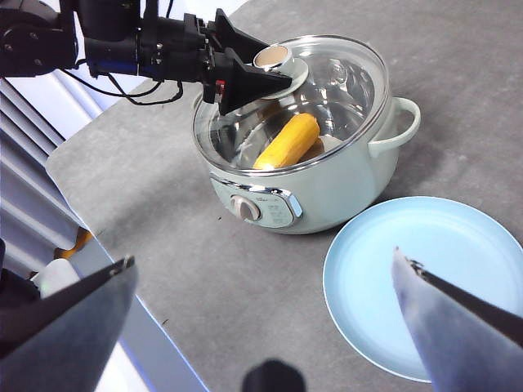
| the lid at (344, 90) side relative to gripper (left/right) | right |
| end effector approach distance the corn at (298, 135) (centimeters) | 34.5 |
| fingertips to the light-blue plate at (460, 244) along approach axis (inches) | 9.2 |
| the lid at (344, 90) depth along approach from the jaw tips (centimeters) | 37.7 |
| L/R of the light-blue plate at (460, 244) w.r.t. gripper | right |
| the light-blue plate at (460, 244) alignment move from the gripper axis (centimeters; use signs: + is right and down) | (20.6, 12.1) |
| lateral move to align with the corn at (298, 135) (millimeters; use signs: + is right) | 40 |
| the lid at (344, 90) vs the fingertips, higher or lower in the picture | higher |
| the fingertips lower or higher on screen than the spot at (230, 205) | lower |
